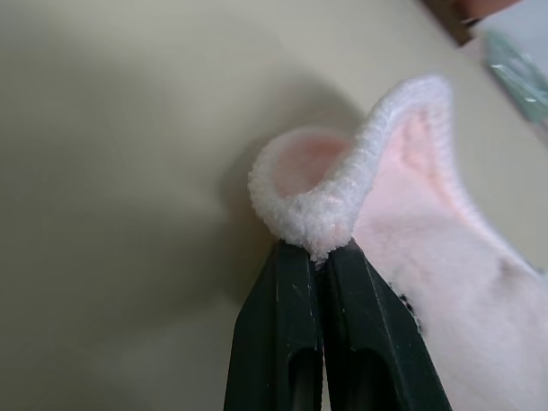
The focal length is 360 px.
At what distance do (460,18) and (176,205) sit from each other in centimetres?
41.5

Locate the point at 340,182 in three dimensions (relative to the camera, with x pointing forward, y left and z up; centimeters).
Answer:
(8.2, -1.5, 0.5)

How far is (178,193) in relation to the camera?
0.311 feet

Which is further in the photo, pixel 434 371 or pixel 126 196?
pixel 126 196

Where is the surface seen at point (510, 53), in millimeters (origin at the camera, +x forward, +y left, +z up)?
(537, -364, 235)

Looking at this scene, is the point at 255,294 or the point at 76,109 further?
the point at 76,109

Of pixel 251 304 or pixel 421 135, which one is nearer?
pixel 251 304

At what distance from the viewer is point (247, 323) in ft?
0.21

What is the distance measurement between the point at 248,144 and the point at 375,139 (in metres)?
0.04

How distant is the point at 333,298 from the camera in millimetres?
67

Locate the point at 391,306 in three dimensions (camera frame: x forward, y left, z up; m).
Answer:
(0.066, -0.022, -0.019)

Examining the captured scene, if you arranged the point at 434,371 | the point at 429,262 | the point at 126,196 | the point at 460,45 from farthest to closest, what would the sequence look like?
the point at 460,45 > the point at 429,262 > the point at 126,196 > the point at 434,371

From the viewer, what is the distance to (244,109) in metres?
0.12

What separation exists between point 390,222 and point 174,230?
2.86 inches

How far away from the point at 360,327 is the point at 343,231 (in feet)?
0.07

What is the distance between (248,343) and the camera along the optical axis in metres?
0.06

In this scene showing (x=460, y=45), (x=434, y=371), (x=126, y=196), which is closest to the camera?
(x=434, y=371)

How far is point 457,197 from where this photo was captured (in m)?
0.15

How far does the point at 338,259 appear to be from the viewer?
0.07 meters

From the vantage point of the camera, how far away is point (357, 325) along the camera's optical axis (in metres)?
0.06

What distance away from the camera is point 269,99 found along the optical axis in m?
0.13

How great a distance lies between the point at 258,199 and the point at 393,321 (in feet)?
0.15
